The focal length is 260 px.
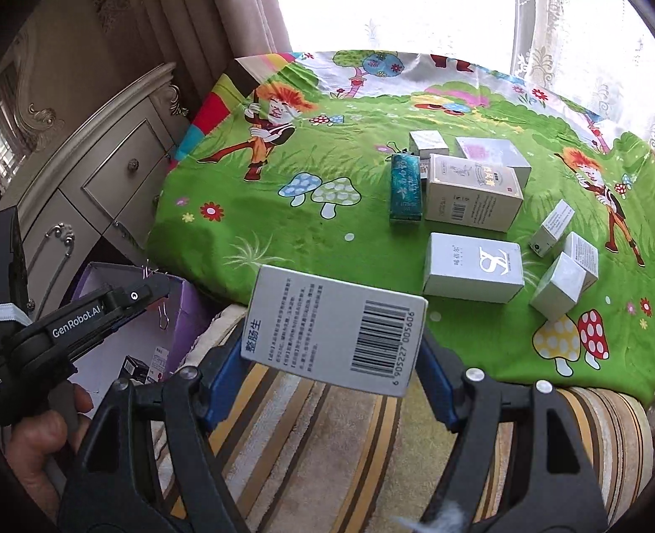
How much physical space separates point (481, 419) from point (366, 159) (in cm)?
32.3

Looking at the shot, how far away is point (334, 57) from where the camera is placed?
19.56 inches

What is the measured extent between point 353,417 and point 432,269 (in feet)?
0.393

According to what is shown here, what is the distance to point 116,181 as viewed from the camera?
1.210 ft

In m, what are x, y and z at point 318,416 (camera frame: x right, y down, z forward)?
(-0.006, 0.088, 0.132)

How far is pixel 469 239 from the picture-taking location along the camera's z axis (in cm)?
19.1

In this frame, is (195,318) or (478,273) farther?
(195,318)

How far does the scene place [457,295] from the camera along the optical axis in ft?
0.651

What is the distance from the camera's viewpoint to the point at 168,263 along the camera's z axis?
28.7 centimetres

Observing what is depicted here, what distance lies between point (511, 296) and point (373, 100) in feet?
1.447

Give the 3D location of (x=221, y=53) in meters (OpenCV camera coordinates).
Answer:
(-0.232, -0.450, 0.374)

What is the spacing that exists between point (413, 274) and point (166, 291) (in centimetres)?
20.8

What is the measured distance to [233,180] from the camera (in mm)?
333

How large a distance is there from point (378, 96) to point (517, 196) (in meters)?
0.385

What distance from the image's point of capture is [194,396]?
0.067 metres

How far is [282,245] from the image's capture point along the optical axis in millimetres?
264

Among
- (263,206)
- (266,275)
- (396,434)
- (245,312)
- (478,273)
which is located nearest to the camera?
(266,275)

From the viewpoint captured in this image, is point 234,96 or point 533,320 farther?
point 234,96

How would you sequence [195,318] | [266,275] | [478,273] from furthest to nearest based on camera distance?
[195,318], [478,273], [266,275]

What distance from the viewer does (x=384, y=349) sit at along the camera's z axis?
85 millimetres

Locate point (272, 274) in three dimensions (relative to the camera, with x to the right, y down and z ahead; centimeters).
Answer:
(-2.2, 0.3, 10.0)

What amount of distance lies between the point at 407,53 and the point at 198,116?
0.500 m

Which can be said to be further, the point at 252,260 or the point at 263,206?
the point at 263,206
